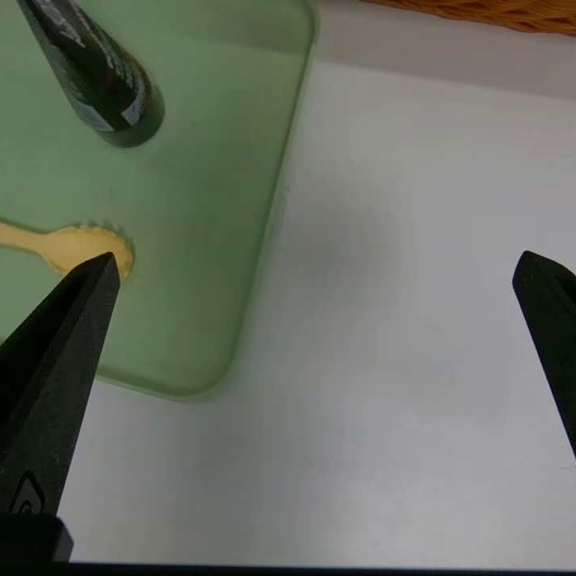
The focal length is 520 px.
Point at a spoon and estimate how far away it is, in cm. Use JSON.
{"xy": [68, 246], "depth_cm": 32.3}
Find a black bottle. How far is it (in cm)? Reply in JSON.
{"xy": [114, 97], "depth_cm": 27.6}
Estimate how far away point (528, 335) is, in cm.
29.6
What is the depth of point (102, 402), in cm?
32.1
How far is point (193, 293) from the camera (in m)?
0.321
